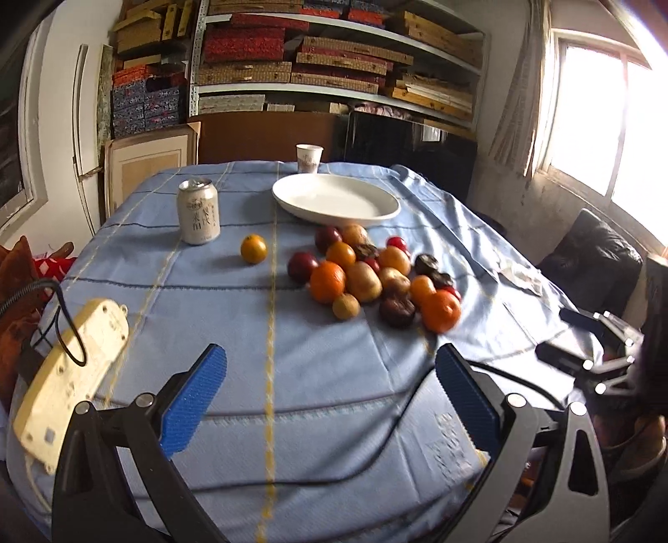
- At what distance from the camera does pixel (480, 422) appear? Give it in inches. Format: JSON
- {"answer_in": 2.5}
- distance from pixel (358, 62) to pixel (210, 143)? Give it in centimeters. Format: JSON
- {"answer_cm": 97.9}
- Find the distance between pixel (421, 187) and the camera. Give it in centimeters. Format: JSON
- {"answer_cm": 72.8}
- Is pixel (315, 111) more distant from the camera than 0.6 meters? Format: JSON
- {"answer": true}
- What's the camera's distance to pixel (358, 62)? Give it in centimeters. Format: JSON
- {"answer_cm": 109.8}
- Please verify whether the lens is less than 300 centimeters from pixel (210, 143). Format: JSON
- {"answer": true}
